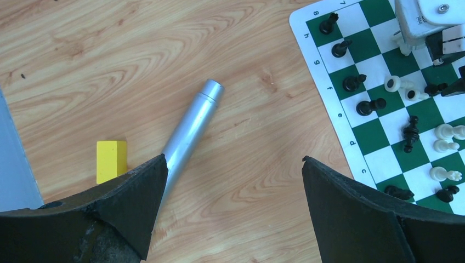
Does the yellow block located at (112, 149) lie left or right of the jaws?
Left.

Is the board located at (383, 166) leftwards compared to the claw?
No.

Guess how far the black pawn located at (367, 106) is from the lens. Use m.
0.281 m.

can u tell if the silver metal tube located at (183, 142) is left or right of gripper
Left.

